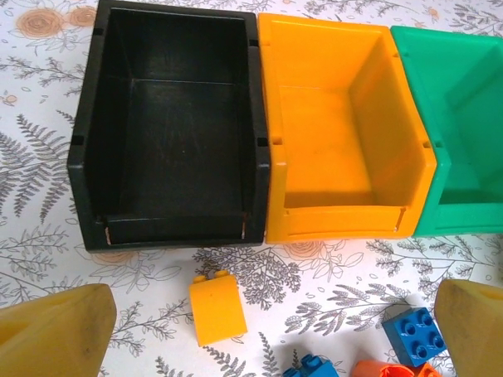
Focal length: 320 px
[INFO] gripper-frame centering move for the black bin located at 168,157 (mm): 88 to the left and 34 down
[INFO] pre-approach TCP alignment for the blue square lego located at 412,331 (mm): 105 to the right and 136 down
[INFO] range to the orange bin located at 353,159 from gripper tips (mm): 237
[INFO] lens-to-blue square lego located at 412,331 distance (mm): 239
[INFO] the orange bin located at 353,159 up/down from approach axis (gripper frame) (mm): 47 down
